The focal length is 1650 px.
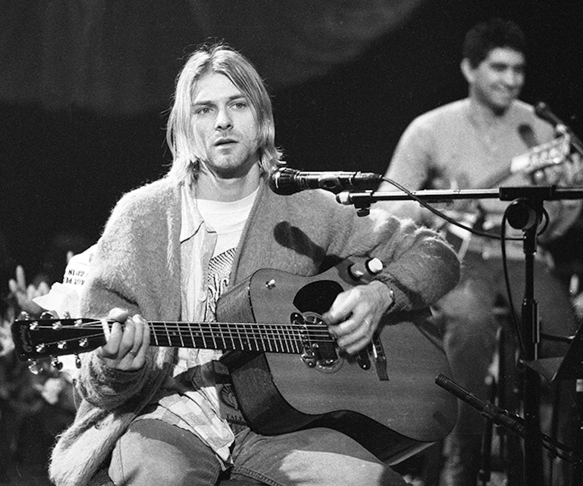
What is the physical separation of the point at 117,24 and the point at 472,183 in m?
1.86

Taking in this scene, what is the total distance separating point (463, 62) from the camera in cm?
685

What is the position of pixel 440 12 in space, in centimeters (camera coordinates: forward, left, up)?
(673, -61, 94)

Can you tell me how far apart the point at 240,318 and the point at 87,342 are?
2.33 feet

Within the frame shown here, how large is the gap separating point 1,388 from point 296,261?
1300 millimetres

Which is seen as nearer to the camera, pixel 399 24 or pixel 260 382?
pixel 260 382

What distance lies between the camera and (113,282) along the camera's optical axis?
461 cm

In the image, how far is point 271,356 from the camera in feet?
15.0

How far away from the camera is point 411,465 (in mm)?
6363

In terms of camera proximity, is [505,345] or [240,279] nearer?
[240,279]

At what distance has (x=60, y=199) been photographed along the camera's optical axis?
18.9 feet

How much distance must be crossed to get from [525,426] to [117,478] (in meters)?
1.08

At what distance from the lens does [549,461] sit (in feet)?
20.9

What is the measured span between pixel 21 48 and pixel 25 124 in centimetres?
26

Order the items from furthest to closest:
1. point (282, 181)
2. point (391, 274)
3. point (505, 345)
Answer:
1. point (505, 345)
2. point (391, 274)
3. point (282, 181)

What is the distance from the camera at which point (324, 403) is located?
465cm

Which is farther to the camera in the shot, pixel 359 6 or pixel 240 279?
pixel 359 6

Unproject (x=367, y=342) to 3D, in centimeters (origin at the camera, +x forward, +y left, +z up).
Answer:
(484, -22, -29)

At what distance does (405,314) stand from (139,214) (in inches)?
37.1

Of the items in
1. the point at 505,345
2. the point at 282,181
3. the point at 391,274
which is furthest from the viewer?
the point at 505,345

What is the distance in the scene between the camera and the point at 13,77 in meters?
5.71

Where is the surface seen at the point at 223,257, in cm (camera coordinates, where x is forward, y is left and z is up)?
(500, 21, -4)

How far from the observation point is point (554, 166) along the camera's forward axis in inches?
273
